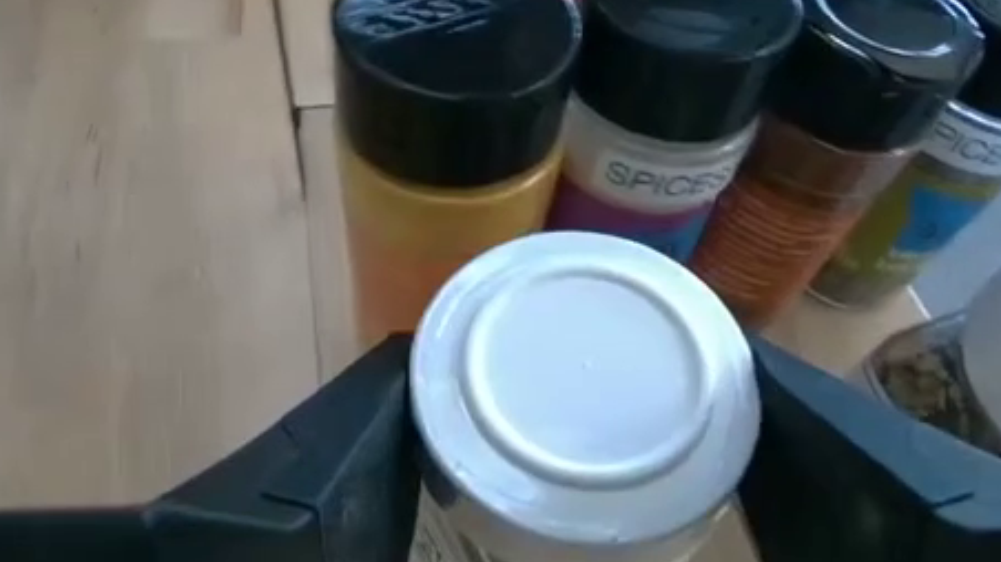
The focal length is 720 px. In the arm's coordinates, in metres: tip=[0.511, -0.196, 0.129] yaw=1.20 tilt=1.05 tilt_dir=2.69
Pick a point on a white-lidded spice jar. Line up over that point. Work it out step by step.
White-lidded spice jar: at (585, 394)
Spot straight below the gripper: (576, 362)
Gap right in the image ≈ -0.003 m
Gap up in the image ≈ -0.013 m
Image right, in the arm's axes = (cos(yaw), sin(yaw)) = (cos(1.20), sin(1.20)) = (0.362, 0.932)
Image up, in the arm's axes = (-sin(yaw), cos(yaw)) = (-0.932, 0.362)
Move = gap right * image right + gap up * image up = -0.003 * (0.362, 0.932) + (-0.013) * (-0.932, 0.362) = (0.011, -0.008) m
Goal = tip + move = (0.511, -0.196) + (0.011, -0.008) = (0.522, -0.204) m
Distance to move = sqrt(0.011^2 + (-0.008)^2) = 0.014 m
Lined up to begin with (within 0.02 m)? 0.014 < 0.02, so yes
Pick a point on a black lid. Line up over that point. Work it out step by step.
Black lid: at (457, 29)
Spot straight below the gripper: (576, 362)
Gap right in the image ≈ -0.023 m
Gap up in the image ≈ 0.052 m
Image right, in the arm's axes = (cos(yaw), sin(yaw)) = (cos(1.20), sin(1.20)) = (0.362, 0.932)
Image up, in the arm's axes = (-sin(yaw), cos(yaw)) = (-0.932, 0.362)
Move = gap right * image right + gap up * image up = -0.023 * (0.362, 0.932) + 0.052 * (-0.932, 0.362) = (-0.057, -0.003) m
Goal = tip + move = (0.511, -0.196) + (-0.057, -0.003) = (0.454, -0.199) m
Distance to move = sqrt((-0.057)^2 + (-0.003)^2) = 0.057 m
Lined up to begin with (within 0.02 m)? 0.057 >= 0.02, so no
